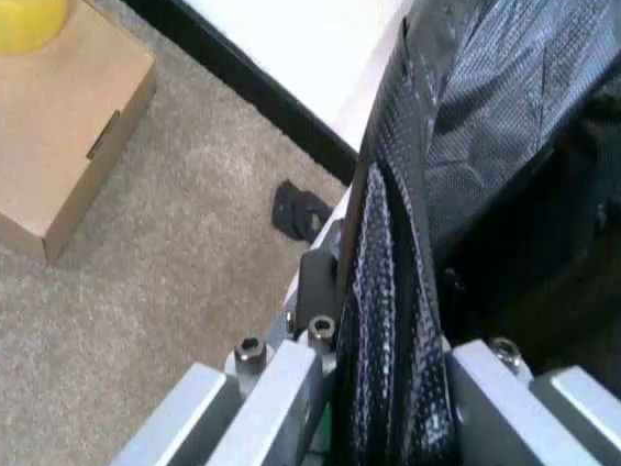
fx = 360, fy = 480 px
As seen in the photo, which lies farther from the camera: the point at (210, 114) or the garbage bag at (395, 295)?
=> the point at (210, 114)
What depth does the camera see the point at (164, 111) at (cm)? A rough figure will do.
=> 44 cm
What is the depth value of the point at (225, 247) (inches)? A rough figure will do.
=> 17 in
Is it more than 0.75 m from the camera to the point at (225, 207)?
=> no
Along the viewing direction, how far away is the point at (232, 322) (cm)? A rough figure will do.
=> 41 cm
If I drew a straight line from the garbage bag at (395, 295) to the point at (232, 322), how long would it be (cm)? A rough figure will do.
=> 34 cm
